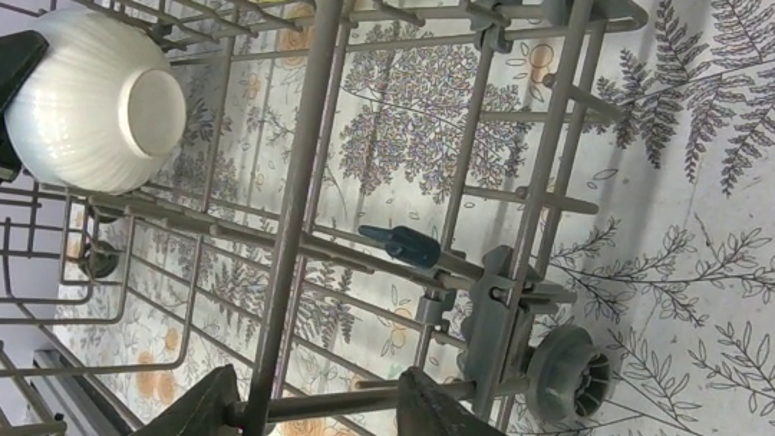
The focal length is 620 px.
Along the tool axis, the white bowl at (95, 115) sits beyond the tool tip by 0.226 m.
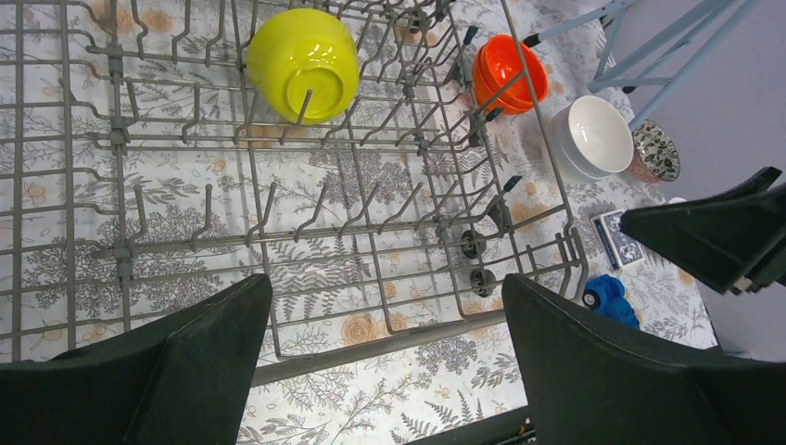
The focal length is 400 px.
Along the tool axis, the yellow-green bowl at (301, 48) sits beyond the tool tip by 0.266 m.
